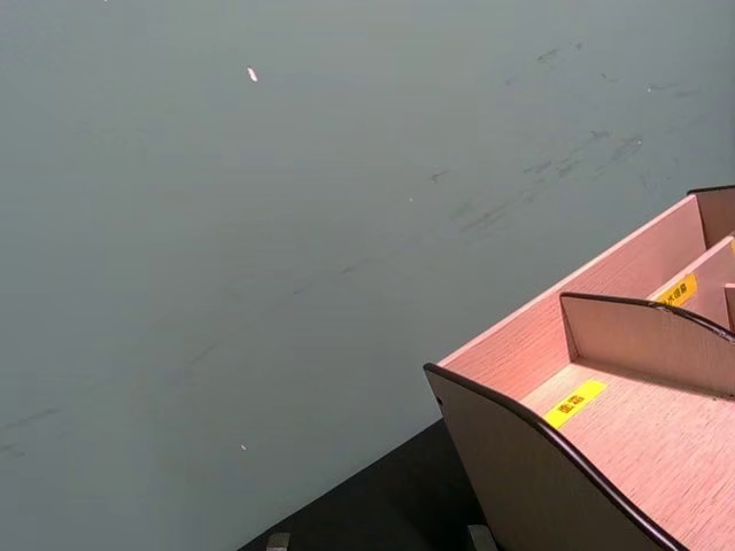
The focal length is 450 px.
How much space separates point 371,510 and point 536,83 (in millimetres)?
408

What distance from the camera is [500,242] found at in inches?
17.38

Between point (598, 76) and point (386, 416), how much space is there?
1.295ft

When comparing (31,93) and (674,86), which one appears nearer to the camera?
(31,93)

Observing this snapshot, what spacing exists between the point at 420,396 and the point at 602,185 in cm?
28.7

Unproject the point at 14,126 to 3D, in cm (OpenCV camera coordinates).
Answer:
(-24.6, -9.8, 31.1)

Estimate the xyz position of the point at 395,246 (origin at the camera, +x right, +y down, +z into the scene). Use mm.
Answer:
(24, -20, 409)

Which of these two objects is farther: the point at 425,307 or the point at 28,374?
the point at 425,307

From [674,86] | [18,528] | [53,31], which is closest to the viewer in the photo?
[53,31]

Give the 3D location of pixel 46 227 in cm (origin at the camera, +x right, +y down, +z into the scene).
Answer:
(-23.4, -3.0, 32.4)

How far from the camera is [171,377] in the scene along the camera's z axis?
0.366 metres

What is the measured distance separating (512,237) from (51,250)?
0.392 m

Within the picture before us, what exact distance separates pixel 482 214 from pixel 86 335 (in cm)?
35.1

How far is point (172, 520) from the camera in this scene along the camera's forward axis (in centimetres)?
38.4

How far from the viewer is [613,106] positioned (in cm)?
45.8

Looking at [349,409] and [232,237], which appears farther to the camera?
[349,409]

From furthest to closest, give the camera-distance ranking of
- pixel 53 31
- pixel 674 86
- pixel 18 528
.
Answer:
pixel 674 86 > pixel 18 528 > pixel 53 31

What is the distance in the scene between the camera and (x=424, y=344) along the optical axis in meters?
0.433

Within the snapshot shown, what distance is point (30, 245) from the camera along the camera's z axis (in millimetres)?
323

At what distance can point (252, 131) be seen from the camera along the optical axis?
0.357 metres

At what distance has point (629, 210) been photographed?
0.486 meters

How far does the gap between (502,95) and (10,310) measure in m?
0.439

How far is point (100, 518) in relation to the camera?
0.366 m
